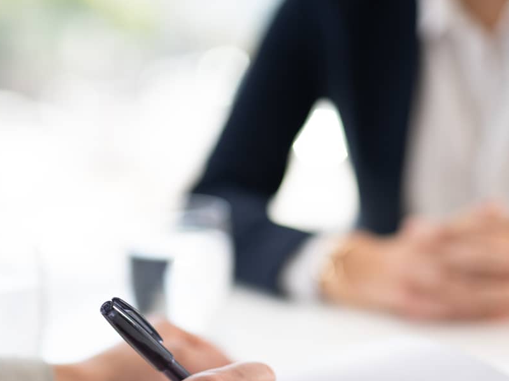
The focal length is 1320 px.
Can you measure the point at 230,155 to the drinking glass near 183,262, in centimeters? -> That's roughly 45.3 cm.
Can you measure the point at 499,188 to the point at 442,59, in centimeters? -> That's roughly 15.0 cm.
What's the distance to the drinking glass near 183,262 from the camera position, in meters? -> Approximately 0.953 m.
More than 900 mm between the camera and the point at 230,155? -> yes
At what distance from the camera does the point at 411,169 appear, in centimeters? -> Its depth is about 142.5 cm.
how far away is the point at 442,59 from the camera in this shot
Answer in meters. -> Around 1.408 m.
